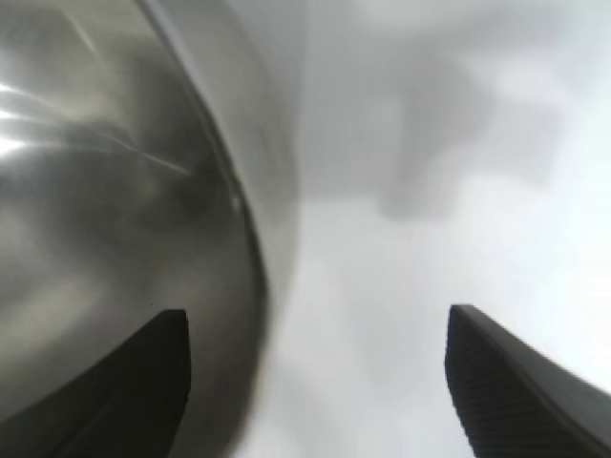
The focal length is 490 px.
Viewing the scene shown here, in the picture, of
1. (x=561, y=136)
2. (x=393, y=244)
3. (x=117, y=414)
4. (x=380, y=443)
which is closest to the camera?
(x=117, y=414)

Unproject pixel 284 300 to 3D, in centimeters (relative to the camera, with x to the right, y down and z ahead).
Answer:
(-1.2, 3.9, 23.0)

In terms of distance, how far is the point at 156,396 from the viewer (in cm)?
9.9

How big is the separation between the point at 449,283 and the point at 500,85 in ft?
0.263

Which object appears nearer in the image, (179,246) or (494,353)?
(494,353)

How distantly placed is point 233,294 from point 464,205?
107 millimetres

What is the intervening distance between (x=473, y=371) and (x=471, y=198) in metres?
0.094

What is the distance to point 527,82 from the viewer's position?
0.165m

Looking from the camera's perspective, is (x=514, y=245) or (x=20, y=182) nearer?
(x=514, y=245)

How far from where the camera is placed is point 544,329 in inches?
7.74

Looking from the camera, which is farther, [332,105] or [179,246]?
[179,246]

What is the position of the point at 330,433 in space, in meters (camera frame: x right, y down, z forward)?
(0.011, 0.111, 0.253)

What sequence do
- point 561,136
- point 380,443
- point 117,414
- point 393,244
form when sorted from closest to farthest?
point 117,414 → point 561,136 → point 393,244 → point 380,443

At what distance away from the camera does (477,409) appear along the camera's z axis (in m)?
0.104

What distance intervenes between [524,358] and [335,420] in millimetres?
177

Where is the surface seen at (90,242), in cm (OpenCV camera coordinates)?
(-10.3, 1.2, 23.4)

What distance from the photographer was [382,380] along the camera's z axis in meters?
0.231

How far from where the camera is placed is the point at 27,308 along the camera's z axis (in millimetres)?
224

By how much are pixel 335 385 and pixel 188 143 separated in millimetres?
135

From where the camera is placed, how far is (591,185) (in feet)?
0.563

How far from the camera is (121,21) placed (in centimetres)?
19.9

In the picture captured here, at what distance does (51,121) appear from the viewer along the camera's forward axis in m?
0.218
